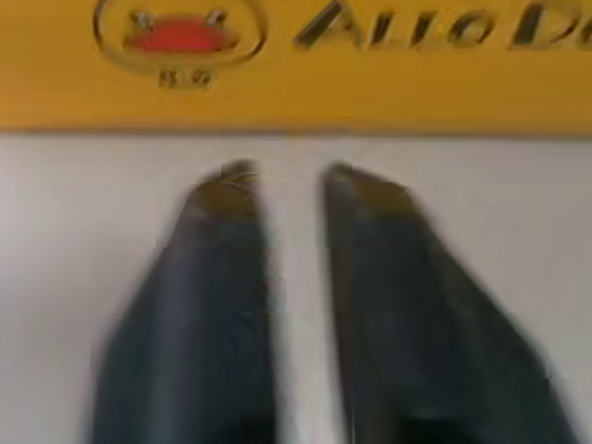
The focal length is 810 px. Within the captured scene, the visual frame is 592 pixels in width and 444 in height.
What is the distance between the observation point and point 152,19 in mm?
136

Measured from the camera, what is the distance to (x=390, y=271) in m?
0.077

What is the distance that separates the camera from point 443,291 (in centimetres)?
7.5

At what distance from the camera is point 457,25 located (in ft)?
0.457

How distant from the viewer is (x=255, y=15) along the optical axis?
0.136m

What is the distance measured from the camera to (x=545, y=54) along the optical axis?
147 millimetres

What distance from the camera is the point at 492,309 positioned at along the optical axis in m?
0.075
